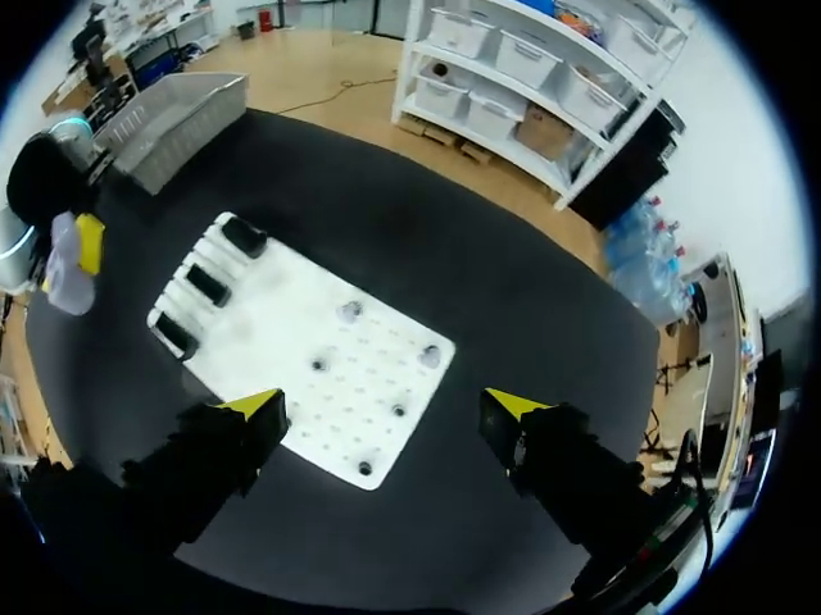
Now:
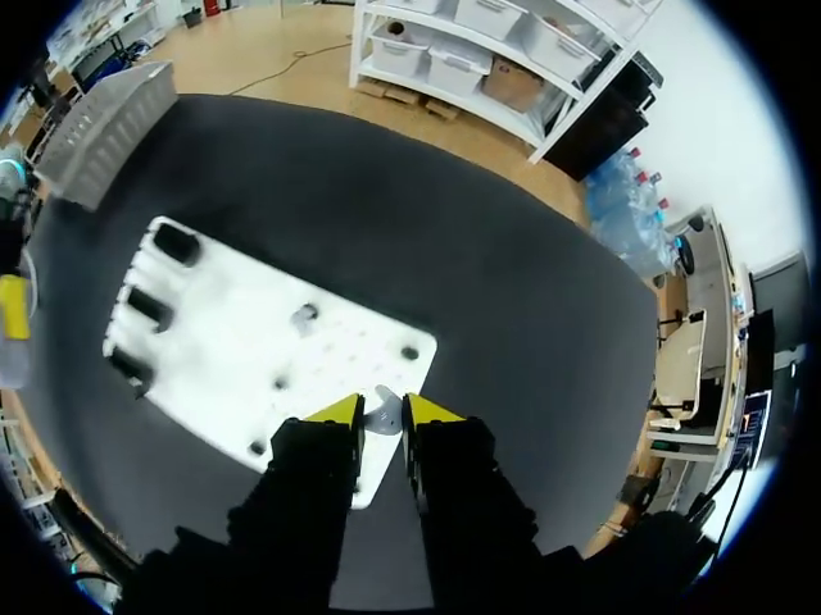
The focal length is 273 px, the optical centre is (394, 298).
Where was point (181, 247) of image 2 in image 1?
[250, 240]
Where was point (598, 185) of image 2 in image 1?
[618, 234]
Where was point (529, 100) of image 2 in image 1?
[558, 148]
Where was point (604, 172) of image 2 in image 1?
[625, 222]
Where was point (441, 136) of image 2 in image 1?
[473, 178]
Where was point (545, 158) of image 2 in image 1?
[570, 206]
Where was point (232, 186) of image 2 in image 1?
[294, 198]
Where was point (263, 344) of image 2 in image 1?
[309, 330]
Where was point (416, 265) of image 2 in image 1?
[444, 284]
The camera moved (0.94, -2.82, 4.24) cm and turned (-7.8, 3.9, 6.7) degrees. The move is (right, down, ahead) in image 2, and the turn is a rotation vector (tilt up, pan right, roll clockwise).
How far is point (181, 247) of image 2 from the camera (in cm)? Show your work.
Same point in image 1: (250, 240)
Lens distortion: too large to triangulate
Estimated depth ≈ 16.7 cm
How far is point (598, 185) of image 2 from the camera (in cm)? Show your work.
Same point in image 1: (618, 234)
Lens distortion: too large to triangulate
Estimated depth ≈ 118.9 cm
